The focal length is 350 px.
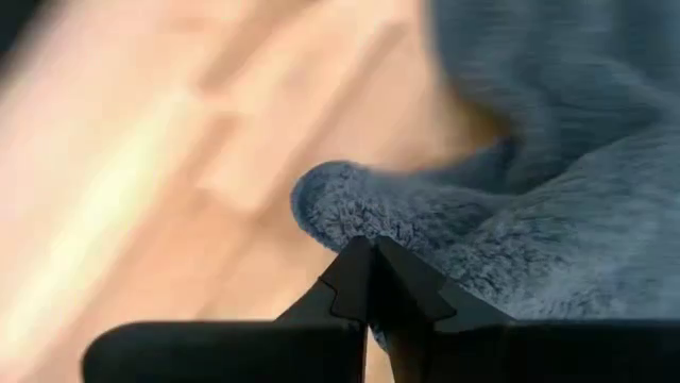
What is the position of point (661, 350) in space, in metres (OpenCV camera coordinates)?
(0.033, 0.016, 0.036)

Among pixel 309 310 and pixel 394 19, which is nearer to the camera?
pixel 309 310

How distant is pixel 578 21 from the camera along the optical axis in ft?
0.828

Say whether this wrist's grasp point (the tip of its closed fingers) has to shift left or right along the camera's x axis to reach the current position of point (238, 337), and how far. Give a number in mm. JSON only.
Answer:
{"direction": "left", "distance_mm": 21}

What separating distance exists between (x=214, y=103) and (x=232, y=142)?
2.8cm

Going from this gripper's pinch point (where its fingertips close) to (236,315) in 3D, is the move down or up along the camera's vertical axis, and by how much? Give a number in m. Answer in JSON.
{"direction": "down", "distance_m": 0.067}

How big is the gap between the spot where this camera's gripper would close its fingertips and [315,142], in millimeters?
149

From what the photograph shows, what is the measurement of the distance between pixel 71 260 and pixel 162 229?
70mm

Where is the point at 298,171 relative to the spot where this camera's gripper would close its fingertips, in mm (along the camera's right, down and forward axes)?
(-42, -36, 136)

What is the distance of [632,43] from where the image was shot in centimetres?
25.1

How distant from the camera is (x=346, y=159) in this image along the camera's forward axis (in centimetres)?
24.5

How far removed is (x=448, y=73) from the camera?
251 millimetres

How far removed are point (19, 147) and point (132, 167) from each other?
70 millimetres

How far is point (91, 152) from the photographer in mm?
234

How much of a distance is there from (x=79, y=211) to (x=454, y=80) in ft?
0.922

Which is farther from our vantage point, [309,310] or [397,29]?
[397,29]

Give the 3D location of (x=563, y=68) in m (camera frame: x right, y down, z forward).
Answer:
(0.159, -0.091, 0.246)

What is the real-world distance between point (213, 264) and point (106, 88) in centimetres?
14.0

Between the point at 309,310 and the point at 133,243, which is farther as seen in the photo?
the point at 133,243

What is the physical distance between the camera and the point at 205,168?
9.41 inches

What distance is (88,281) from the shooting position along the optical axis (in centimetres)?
24.0

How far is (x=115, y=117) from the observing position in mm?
234

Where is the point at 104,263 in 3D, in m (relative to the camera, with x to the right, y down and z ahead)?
(-0.168, 0.048, 0.240)

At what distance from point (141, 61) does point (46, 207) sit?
0.393ft

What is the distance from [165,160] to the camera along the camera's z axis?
238 millimetres
